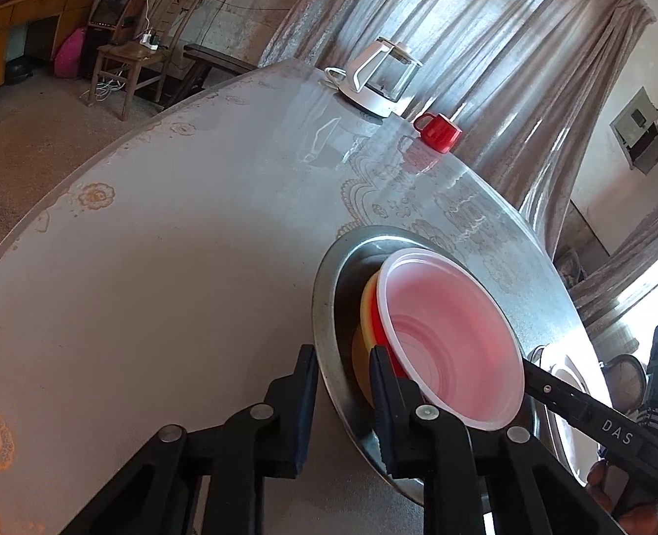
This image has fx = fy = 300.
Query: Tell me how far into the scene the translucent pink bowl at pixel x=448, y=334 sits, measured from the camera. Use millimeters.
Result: 185 millimeters.
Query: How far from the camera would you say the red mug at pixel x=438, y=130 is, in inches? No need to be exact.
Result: 27 inches.
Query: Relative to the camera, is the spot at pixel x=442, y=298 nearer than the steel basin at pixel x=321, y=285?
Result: No.
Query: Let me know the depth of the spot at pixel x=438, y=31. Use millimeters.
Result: 1278 millimeters.
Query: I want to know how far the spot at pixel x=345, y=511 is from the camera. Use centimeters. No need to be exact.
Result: 11 centimeters.
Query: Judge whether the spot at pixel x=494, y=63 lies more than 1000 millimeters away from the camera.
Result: Yes.
